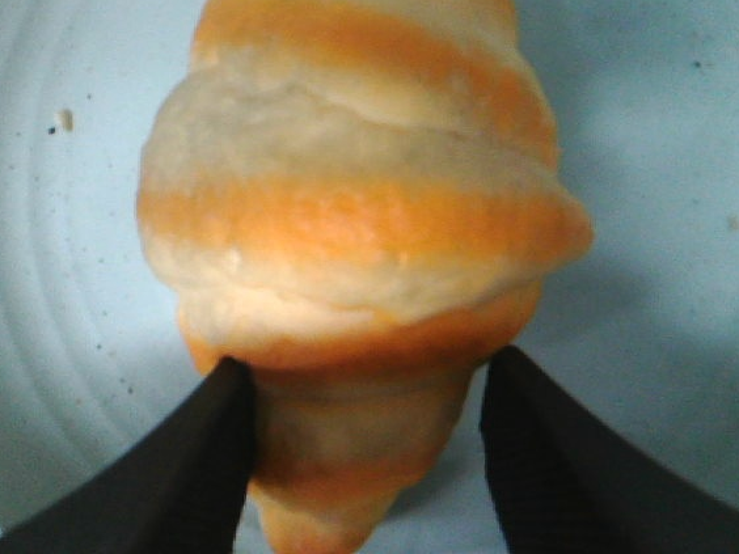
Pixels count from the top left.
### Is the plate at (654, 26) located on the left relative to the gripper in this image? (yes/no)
no

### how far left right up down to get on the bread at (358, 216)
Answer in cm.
left by 0.3, up by 4.0

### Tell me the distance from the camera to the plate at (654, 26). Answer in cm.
14.4

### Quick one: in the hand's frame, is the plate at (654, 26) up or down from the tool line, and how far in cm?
up by 6.2

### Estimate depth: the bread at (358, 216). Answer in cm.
9.0

